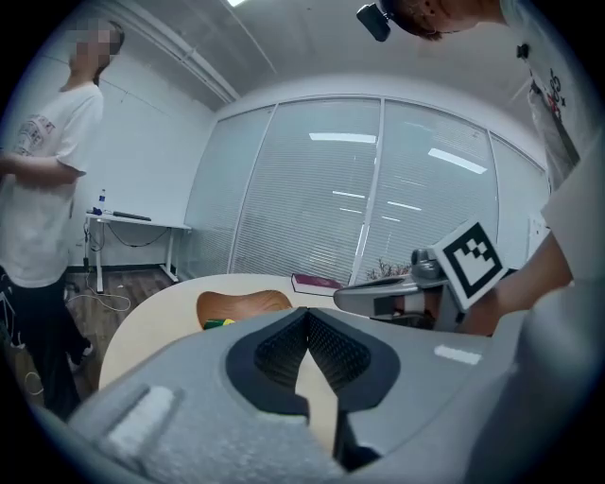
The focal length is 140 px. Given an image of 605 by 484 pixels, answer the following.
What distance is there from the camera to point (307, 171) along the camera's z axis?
3.535 ft

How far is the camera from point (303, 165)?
42.96 inches

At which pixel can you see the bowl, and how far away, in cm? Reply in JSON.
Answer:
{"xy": [244, 305], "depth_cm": 36.3}

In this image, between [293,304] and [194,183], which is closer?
[293,304]

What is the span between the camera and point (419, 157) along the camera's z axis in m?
0.802

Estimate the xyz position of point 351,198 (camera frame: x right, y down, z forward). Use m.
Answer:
(0.326, -0.297, 0.964)

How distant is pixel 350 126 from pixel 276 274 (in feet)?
4.534

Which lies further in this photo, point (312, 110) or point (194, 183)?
point (194, 183)

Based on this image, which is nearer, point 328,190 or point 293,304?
point 293,304

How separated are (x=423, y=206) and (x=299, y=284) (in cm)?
94.9

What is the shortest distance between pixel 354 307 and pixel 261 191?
4.110 ft

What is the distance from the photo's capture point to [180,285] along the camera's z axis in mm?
403

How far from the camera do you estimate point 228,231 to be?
1.296 metres

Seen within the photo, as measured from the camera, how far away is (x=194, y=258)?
4.826 ft

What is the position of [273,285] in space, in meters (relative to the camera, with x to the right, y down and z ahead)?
(-0.154, 0.227, 0.675)

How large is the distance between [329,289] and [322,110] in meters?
1.526

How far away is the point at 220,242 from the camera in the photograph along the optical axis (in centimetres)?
132.5

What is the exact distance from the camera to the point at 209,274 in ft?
4.489
